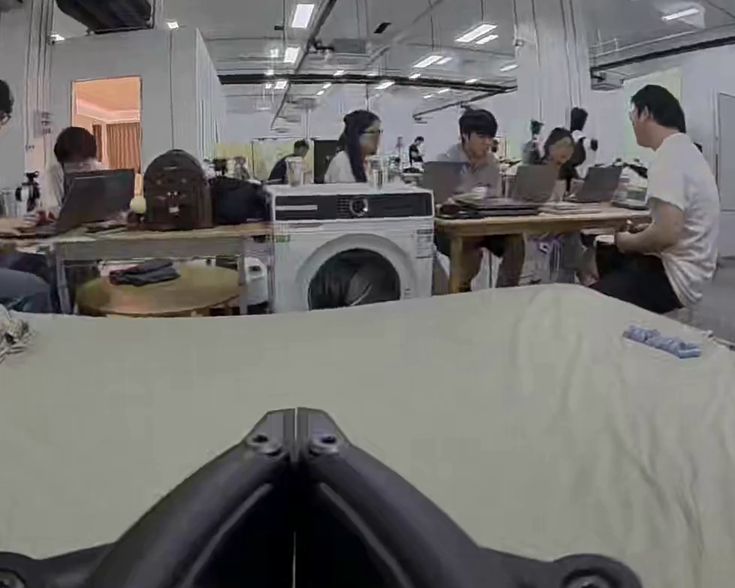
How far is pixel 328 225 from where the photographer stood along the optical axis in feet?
4.752

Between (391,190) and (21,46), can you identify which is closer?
(391,190)

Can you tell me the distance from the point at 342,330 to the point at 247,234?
585mm

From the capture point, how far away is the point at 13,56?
3.765m

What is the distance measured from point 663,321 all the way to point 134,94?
261.99 inches

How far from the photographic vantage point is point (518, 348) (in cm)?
87.8

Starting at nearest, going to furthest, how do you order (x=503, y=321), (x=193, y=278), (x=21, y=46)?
(x=503, y=321), (x=193, y=278), (x=21, y=46)

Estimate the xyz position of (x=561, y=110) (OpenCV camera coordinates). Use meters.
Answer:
(3.188, -2.729, 5.995)

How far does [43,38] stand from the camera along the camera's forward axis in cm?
411.2

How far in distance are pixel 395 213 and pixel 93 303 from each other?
1227mm

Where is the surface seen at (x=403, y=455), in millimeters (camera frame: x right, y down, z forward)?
(52, 215, 551)

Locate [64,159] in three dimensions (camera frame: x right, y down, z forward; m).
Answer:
(-1.392, -0.590, 1.562)

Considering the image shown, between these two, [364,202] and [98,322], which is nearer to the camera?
[98,322]

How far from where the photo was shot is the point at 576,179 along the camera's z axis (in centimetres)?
242.3

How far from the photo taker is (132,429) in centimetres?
53.9

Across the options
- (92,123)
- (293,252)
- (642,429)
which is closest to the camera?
(642,429)

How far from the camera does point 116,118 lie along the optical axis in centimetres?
528.5

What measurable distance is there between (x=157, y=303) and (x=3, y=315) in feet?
2.885

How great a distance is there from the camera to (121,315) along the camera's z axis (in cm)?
138.8

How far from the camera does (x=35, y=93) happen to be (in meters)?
4.239

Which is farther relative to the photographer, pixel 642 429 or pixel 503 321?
pixel 503 321

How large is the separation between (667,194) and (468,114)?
4.448 feet

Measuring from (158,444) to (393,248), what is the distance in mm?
1152
